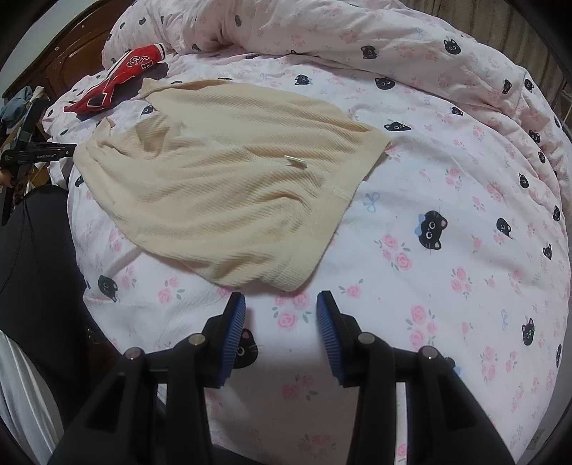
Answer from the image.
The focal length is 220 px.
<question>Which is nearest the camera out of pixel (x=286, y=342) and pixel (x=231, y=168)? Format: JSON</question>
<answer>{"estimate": "pixel (x=286, y=342)"}</answer>
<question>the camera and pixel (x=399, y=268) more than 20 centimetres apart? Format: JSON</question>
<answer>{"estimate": false}</answer>
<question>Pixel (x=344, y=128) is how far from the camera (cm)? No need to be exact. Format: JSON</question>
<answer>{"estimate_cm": 20}</answer>
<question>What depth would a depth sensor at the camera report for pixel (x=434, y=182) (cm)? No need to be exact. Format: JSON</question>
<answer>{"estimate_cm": 18}</answer>
